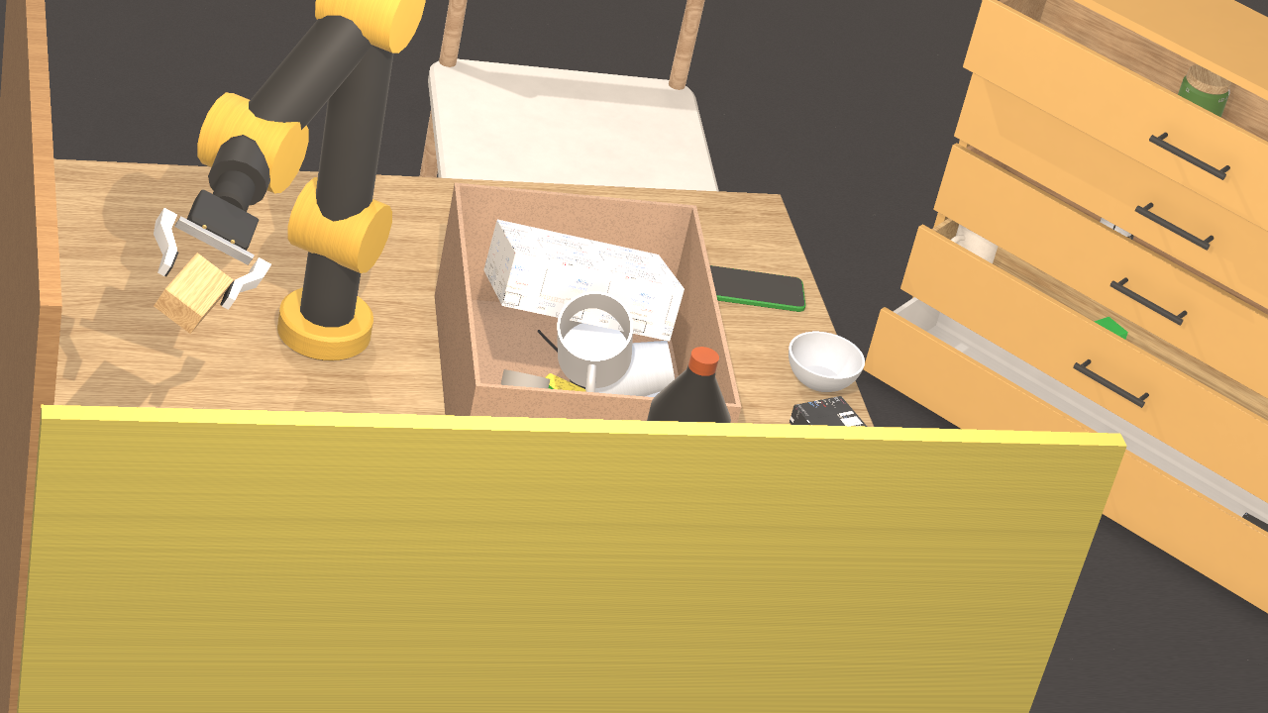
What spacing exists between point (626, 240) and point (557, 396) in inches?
16.49

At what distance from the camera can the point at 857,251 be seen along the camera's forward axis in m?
5.226

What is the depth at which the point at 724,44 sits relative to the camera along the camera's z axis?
5750 mm

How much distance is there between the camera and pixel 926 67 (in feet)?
19.115

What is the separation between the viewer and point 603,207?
3.473 metres

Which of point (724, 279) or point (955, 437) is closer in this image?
point (955, 437)

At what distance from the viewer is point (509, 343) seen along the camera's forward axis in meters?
3.478

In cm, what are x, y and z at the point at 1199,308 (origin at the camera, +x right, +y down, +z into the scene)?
(90.0, -7.7, 453.3)

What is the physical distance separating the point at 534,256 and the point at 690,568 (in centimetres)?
57.9

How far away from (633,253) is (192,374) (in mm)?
542

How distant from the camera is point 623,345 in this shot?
3.308 metres

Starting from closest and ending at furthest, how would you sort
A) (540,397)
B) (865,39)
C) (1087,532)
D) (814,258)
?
(1087,532)
(540,397)
(814,258)
(865,39)

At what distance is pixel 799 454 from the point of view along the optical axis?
107.77 inches

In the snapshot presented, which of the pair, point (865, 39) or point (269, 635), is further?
point (865, 39)

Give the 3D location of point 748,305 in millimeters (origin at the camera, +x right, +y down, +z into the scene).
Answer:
(146, -65, 3644)

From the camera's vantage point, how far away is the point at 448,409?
130.82 inches

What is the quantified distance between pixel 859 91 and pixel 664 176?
1344mm
